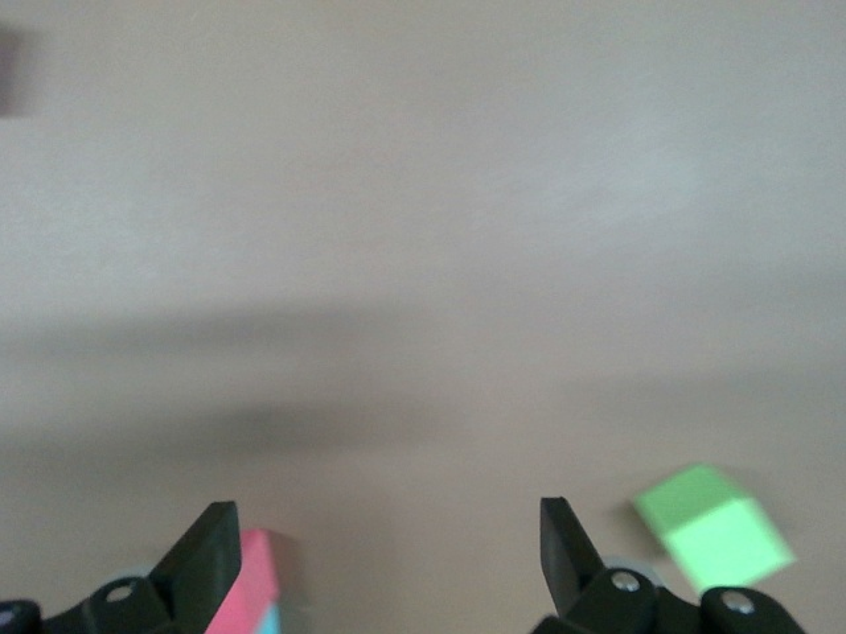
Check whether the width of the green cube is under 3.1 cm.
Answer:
no
